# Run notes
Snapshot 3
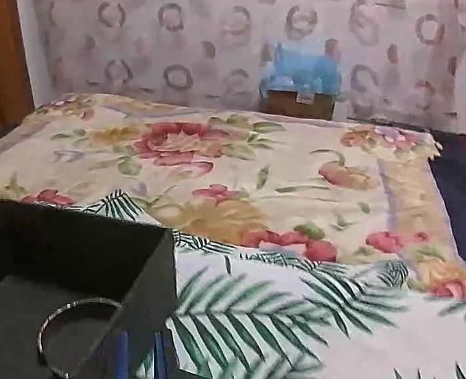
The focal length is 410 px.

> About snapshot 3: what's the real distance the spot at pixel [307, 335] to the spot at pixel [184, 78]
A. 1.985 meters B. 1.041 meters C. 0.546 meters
A
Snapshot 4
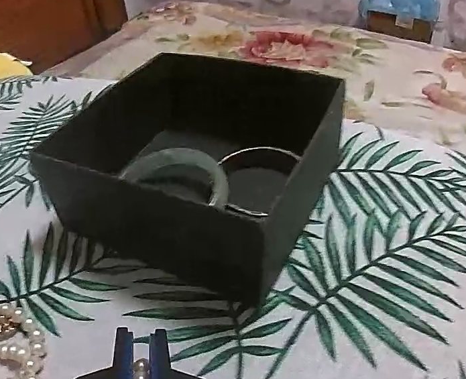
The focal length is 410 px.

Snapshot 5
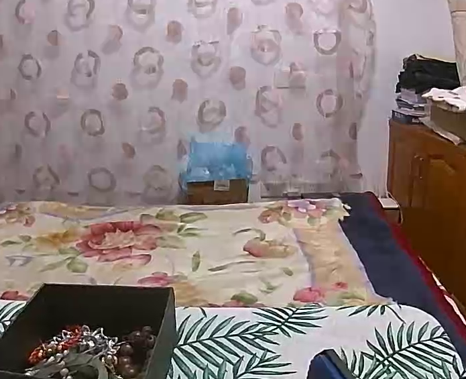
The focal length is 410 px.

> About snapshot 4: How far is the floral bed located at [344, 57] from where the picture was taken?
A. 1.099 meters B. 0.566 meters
A
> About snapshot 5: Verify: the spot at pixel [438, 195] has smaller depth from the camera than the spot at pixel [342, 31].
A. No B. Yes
B
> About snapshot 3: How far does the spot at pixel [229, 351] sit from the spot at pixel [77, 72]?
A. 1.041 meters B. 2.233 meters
B
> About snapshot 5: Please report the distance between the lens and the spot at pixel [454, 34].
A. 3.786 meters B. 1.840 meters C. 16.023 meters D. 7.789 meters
B
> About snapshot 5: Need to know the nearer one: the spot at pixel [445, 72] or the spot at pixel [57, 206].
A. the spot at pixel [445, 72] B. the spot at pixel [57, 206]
B
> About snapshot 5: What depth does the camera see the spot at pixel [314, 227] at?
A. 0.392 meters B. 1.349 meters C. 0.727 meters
B
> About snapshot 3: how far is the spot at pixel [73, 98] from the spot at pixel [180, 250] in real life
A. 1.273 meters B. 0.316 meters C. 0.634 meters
A
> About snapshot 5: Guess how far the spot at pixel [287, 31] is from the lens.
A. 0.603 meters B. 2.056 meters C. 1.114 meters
B
